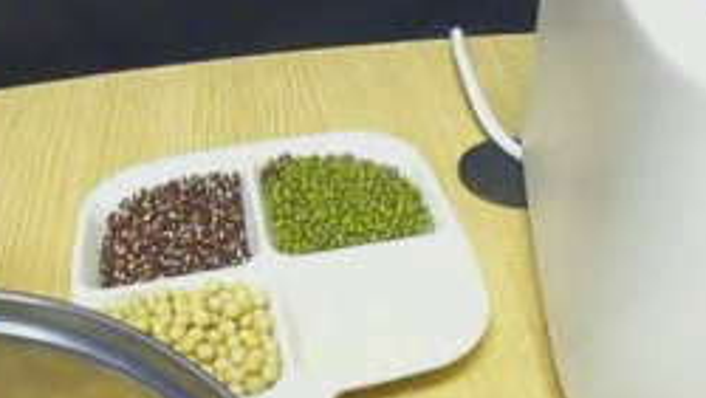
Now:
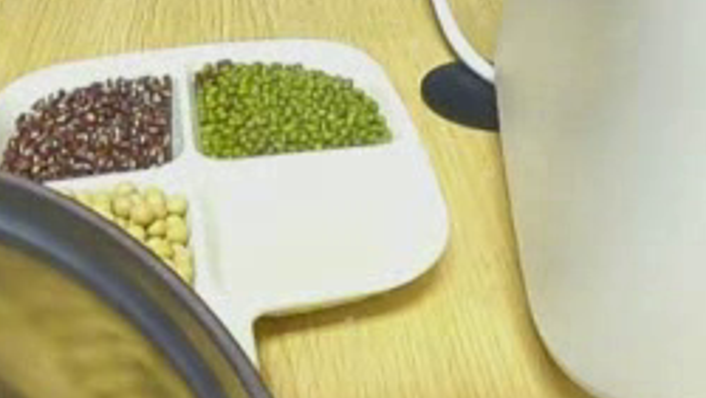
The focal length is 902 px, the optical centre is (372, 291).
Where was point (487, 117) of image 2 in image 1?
[517, 193]
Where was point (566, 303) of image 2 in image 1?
[584, 372]
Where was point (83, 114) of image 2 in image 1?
[166, 212]
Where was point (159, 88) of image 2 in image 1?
[230, 185]
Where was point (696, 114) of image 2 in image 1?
[675, 237]
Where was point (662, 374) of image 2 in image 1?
out of view
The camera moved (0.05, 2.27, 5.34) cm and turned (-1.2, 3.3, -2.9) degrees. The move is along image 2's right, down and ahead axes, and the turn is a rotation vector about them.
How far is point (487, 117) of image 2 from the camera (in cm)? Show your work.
Same point in image 1: (517, 193)
Lens distortion: too large to triangulate
Estimated depth ≈ 34.5 cm
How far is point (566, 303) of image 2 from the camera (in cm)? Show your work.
Same point in image 1: (584, 372)
Lens distortion: too large to triangulate
Estimated depth ≈ 22.0 cm
